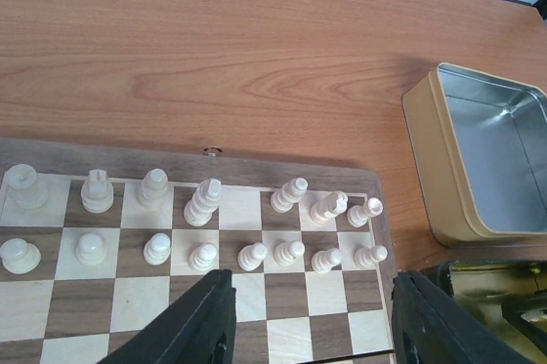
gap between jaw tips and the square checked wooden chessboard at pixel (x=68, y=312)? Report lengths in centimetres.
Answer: 18.0 centimeters from the fingertips.
